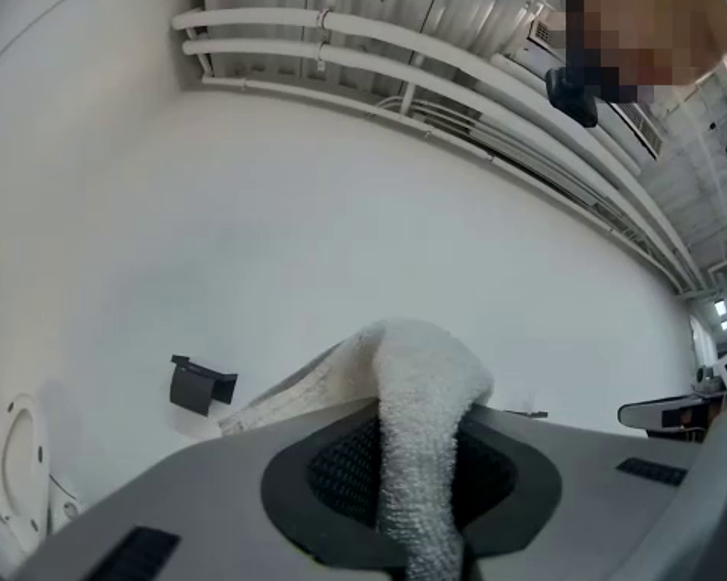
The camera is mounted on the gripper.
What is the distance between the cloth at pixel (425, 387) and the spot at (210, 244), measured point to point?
1029mm
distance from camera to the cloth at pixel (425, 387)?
82mm
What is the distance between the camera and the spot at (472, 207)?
1148mm
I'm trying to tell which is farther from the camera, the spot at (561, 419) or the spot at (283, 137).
the spot at (283, 137)
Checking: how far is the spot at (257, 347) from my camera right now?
762mm
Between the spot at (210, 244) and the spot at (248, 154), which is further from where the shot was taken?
the spot at (248, 154)
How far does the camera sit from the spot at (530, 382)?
844mm
